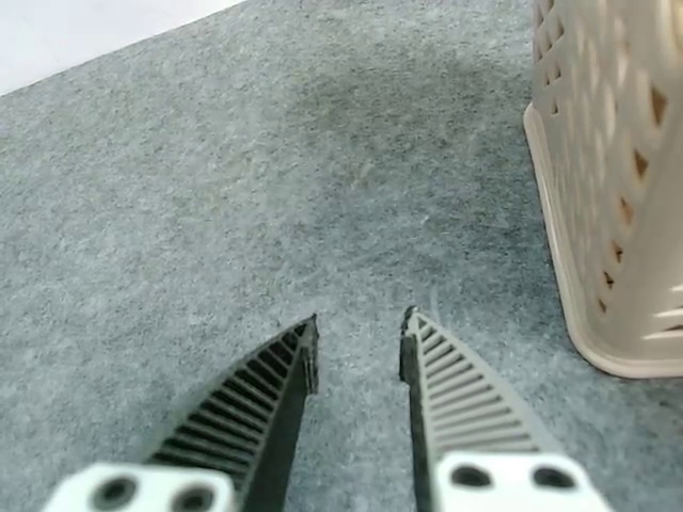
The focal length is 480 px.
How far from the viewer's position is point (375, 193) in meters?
0.239

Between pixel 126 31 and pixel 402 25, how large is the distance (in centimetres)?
24.4

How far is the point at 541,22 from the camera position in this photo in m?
0.182

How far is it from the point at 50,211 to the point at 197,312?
0.154 meters

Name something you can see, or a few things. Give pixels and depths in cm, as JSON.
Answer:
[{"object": "basket wall", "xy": [614, 213], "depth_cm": 12.6}]

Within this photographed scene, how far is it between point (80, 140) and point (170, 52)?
0.325 feet

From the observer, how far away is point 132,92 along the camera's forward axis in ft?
1.200

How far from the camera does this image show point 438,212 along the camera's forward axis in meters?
0.222

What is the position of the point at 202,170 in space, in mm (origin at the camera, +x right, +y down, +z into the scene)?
(-83, -51, 290)

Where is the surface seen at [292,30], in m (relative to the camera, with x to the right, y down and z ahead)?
(-0.034, -0.162, 0.347)

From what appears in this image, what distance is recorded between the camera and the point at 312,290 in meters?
0.219

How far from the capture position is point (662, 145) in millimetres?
94

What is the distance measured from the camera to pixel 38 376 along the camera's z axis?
24.0 cm

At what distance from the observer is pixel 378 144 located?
258mm

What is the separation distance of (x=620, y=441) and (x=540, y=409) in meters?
0.025

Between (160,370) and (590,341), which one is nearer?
(590,341)

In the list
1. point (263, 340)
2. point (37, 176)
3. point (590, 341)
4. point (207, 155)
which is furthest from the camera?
point (37, 176)

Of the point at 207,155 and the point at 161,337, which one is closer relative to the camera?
the point at 161,337
